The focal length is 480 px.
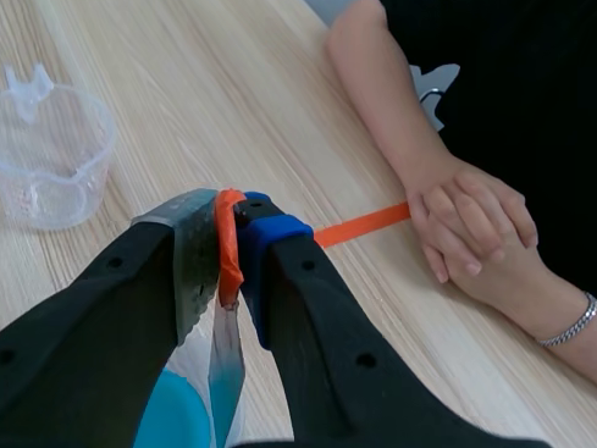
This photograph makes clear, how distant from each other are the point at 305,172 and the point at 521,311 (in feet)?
0.828

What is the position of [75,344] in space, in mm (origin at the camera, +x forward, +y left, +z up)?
(69, 33, -18)

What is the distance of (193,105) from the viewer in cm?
51.8

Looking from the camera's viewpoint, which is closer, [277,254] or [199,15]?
[277,254]

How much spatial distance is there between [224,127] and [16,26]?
0.835 feet

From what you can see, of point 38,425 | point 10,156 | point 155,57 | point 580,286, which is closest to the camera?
point 38,425

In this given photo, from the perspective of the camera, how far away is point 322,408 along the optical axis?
68mm

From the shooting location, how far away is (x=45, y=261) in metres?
0.360

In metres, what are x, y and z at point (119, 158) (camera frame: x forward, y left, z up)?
(0.442, 0.171, 0.063)

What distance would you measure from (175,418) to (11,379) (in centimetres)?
27.6

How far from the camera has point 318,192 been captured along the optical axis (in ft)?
1.664

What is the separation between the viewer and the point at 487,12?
0.550 metres

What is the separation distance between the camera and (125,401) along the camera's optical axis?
3.45 inches

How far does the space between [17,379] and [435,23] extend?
0.620 metres

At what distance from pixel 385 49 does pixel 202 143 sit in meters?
0.267

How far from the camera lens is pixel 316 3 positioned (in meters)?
0.891

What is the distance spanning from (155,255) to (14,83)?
0.333m

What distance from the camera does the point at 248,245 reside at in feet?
0.360

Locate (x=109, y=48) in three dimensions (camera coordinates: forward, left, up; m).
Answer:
(0.524, 0.217, 0.201)

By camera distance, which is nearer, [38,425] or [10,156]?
[38,425]

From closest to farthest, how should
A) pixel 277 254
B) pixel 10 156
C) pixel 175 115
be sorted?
pixel 277 254, pixel 10 156, pixel 175 115

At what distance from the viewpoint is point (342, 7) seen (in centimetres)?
88.8
